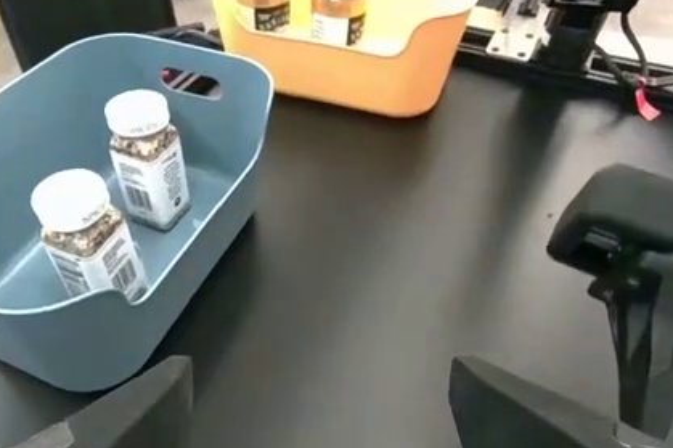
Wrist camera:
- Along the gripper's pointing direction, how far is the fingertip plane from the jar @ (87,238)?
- Estimated 22.2 cm.
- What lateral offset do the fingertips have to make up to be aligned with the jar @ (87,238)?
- That's 13.0 cm to the left.
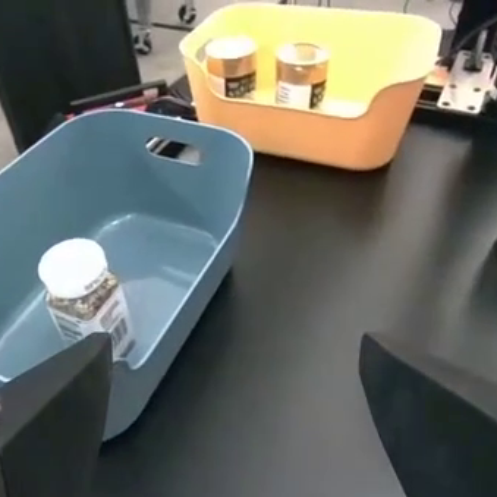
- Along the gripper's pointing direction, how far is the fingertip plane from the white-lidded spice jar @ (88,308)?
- Estimated 20.1 cm.
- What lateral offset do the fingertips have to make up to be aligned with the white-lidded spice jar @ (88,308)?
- That's 8.4 cm to the left.
